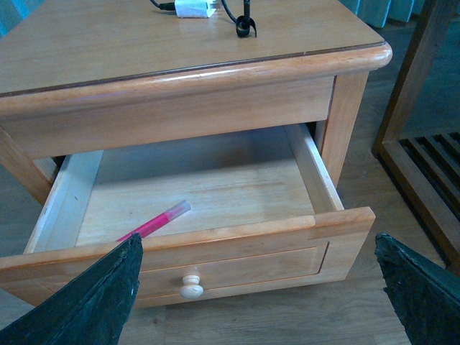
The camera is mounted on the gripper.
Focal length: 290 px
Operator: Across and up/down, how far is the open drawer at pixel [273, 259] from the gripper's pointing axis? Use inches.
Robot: 1.4 inches to the right, 6.1 inches down
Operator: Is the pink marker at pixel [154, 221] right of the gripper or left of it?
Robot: left
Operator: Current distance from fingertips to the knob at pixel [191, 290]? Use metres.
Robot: 0.220 metres
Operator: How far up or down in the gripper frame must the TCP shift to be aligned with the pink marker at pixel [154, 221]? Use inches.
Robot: 7.1 inches down
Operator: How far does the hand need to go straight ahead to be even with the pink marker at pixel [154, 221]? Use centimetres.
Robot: 23.2 centimetres
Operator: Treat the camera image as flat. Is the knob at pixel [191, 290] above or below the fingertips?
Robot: below
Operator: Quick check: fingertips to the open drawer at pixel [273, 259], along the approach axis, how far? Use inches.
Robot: 5.5 inches
